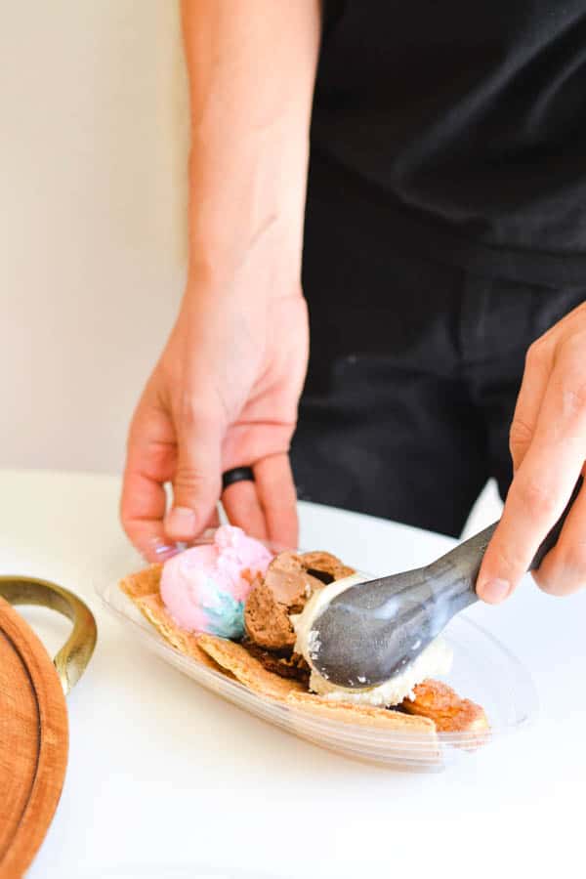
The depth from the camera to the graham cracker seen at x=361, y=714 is 68.5 centimetres.
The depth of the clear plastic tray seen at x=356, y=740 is 68.4 centimetres.
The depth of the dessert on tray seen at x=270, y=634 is 74.2 centimetres.
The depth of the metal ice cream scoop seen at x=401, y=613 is 71.0 centimetres.
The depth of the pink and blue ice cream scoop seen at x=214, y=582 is 77.2 centimetres.
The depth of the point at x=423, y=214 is 96.6 centimetres.
